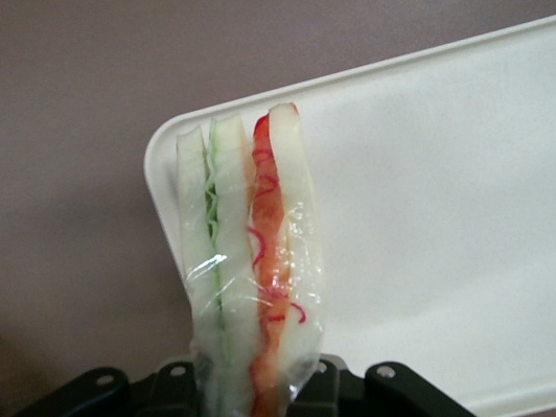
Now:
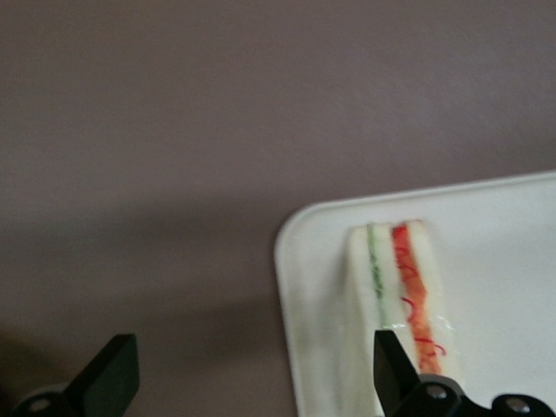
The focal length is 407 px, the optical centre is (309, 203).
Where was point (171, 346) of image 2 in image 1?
[74, 281]
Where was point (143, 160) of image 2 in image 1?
[2, 96]
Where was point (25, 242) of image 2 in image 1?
out of view
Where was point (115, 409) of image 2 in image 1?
on the gripper
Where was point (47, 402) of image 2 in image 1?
on the gripper
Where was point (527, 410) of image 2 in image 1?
on the gripper
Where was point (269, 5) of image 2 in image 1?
out of view
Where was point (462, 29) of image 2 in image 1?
out of view
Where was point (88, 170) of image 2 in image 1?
out of view
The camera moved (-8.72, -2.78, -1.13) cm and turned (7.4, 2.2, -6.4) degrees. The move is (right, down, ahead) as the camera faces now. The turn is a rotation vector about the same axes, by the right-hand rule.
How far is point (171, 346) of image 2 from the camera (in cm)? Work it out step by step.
Same point in image 1: (74, 281)
Lens distortion: small
Corrected for the turn = (74, 281) rotated by (-7.4, -2.2, 6.4) degrees = (34, 310)
Disparity in x = 34 - 171 = -137 px
Pixels from centre = 34 - 309 = -275 px
Depth = (focal length * move right - pixels from centre * move ahead) / disparity = (407 * (-8.72) - (-275) * (-1.13)) / (-137) = (-3549.04 - 310.75) / (-137) = -3859.79 / (-137) = 28.2 cm
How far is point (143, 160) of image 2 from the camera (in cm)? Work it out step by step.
Same point in image 1: (2, 96)
Lens distortion: small
Corrected for the turn = (2, 96) rotated by (-7.4, -2.2, 6.4) degrees = (-2, 114)
Disparity in x = -2 - 143 = -145 px
Pixels from centre = -2 - 309 = -311 px
Depth = (focal length * move right - pixels from centre * move ahead) / disparity = (407 * (-8.72) - (-311) * (-1.13)) / (-145) = (-3549.04 - 351.43) / (-145) = -3900.47 / (-145) = 26.9 cm
